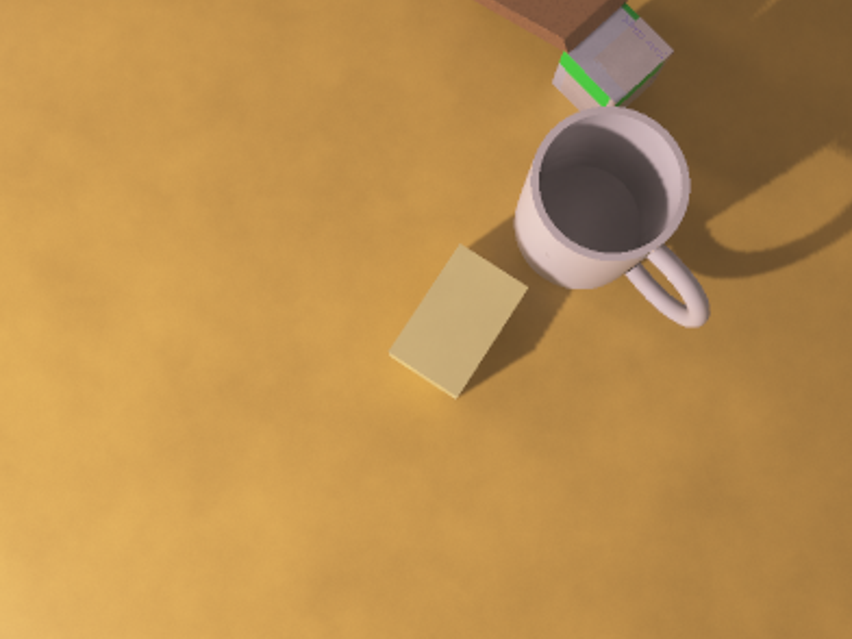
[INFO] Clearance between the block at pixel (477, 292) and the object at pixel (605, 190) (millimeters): 14 mm
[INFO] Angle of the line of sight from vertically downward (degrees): 7°
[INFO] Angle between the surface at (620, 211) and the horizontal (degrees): 0°
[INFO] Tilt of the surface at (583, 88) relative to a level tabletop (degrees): 89°
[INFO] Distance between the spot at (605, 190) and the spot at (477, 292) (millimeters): 94 mm
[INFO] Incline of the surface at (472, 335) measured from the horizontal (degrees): 0°
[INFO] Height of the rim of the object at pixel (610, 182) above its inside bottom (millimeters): 80 mm
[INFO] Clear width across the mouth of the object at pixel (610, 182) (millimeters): 64 mm
